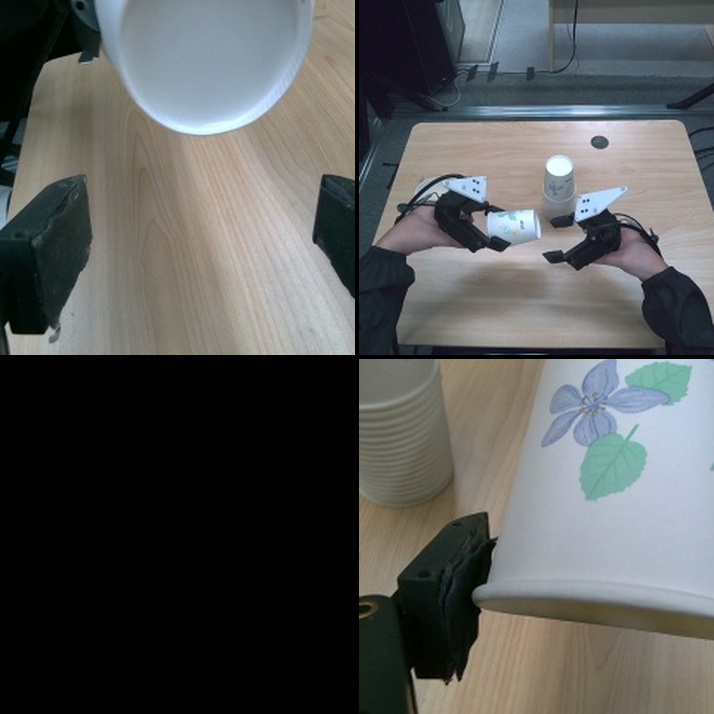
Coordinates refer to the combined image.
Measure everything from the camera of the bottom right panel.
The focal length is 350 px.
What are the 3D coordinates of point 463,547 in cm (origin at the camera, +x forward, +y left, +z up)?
(8.4, 1.7, -0.2)

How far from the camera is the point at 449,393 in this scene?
31.0 cm

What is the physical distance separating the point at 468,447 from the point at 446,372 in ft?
0.285

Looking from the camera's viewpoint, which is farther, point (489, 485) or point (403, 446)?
point (489, 485)

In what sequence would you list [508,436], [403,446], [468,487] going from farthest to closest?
[508,436], [468,487], [403,446]

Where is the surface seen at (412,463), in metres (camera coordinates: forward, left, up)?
(0.222, 0.076, 0.045)

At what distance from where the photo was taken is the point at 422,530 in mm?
252

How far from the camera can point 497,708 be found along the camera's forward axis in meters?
0.209

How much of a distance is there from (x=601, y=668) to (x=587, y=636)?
2.2 centimetres

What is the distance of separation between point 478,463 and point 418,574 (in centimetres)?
22.2

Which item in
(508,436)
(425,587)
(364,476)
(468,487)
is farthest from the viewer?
(508,436)

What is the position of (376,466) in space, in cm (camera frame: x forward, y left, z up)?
(21.7, 9.6, 4.2)

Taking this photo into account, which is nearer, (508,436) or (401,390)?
(401,390)

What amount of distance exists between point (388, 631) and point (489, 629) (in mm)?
171

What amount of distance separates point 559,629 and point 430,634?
0.170 m

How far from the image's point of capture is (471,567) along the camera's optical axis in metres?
0.086

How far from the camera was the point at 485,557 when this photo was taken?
9.3 cm

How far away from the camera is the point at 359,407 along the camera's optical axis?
0.573 ft

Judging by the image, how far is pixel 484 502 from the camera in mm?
268

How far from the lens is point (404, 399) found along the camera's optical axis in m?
0.180

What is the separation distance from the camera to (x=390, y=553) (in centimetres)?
24.3

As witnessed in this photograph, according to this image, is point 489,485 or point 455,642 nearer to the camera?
point 455,642

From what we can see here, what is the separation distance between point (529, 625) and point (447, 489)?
0.390 feet
